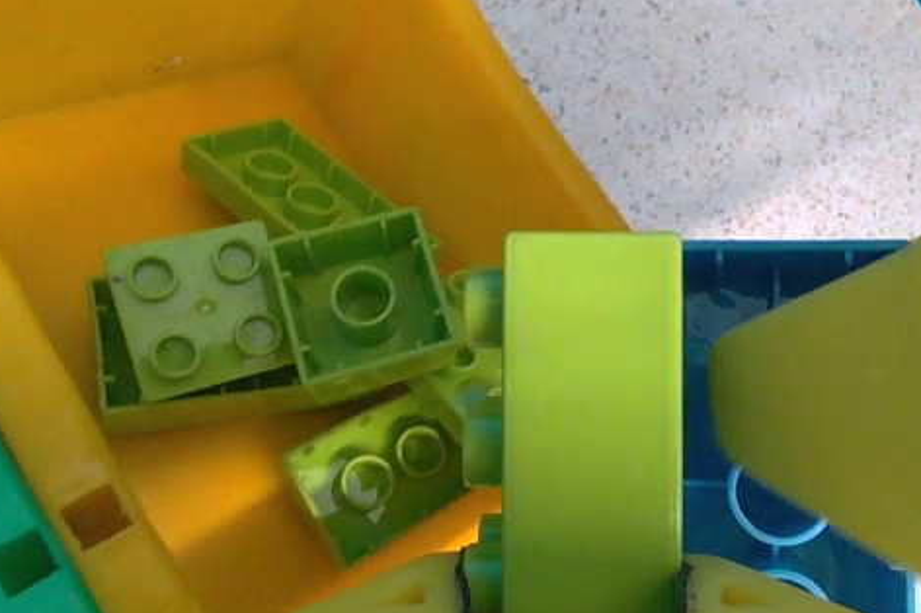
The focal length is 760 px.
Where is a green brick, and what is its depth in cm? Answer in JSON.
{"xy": [194, 293], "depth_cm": 15.8}
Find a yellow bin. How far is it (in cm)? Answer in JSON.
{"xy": [137, 0], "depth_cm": 18.2}
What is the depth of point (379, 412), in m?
0.185
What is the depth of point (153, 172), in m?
0.201
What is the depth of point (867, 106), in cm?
38.1
